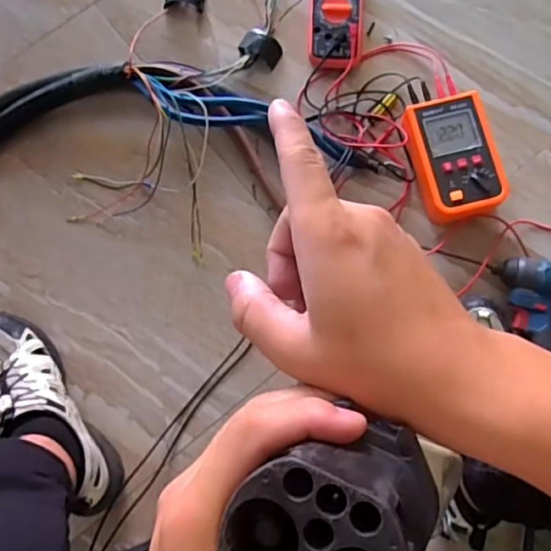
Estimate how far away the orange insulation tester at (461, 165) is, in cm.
79.4
